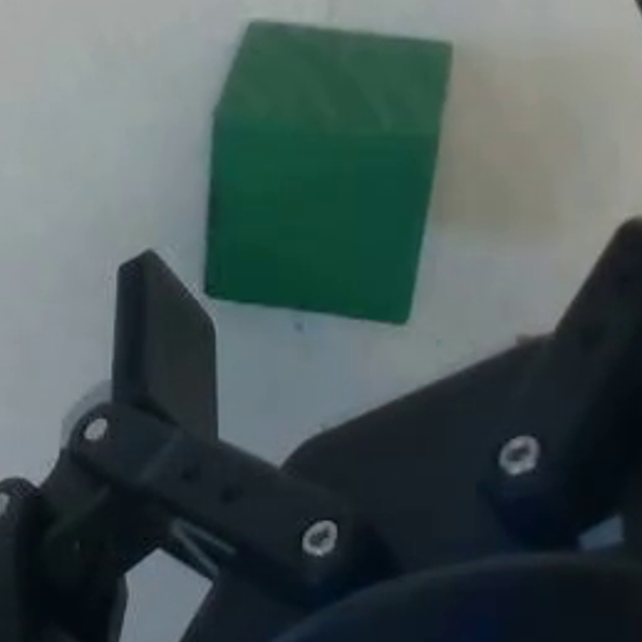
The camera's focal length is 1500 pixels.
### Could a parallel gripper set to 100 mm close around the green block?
yep

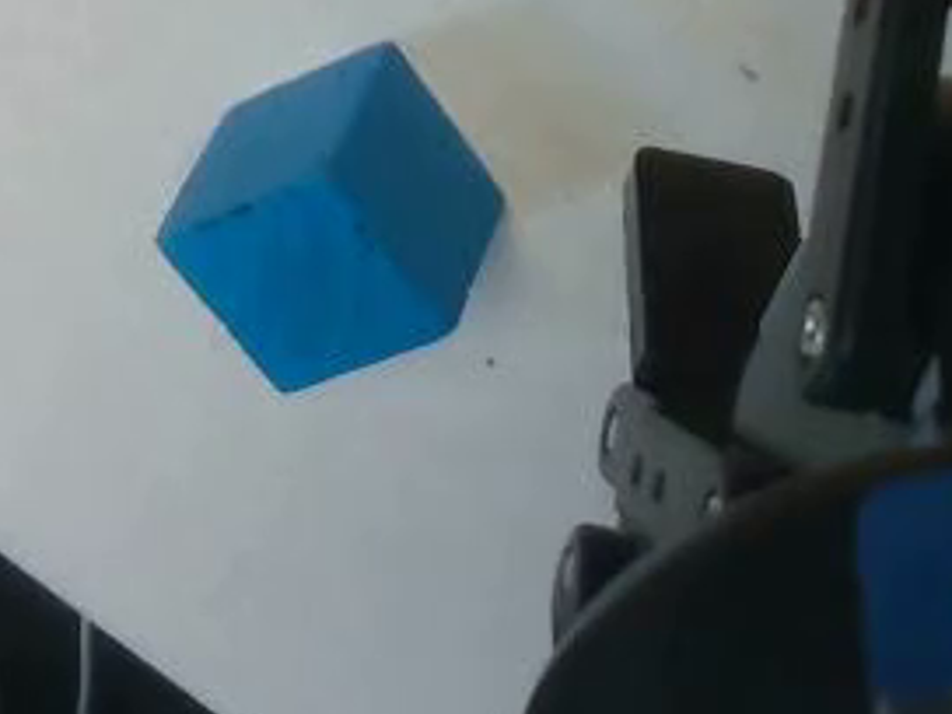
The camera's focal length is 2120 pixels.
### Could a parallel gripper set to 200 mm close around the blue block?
yep

